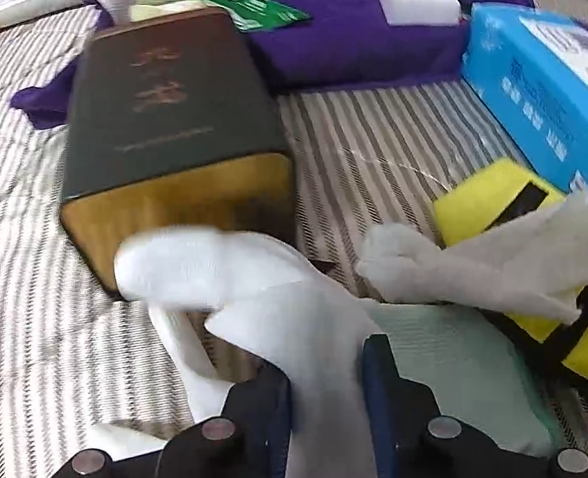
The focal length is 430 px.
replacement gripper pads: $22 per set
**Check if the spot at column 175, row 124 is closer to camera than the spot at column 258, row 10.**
yes

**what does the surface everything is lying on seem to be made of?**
woven fabric

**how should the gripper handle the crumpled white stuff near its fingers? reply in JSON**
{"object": "crumpled white tissue-like material", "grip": "light pinch", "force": "low", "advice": "lift slowly so it doesn't tear"}

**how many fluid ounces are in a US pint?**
There are 16 US fluid ounces in a US pint.

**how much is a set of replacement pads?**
$22

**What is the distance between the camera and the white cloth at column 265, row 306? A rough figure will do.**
about 106 millimeters

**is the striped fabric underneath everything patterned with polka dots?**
no, it has stripes

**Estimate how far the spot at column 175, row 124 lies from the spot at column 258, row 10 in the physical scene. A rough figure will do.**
about 202 millimeters

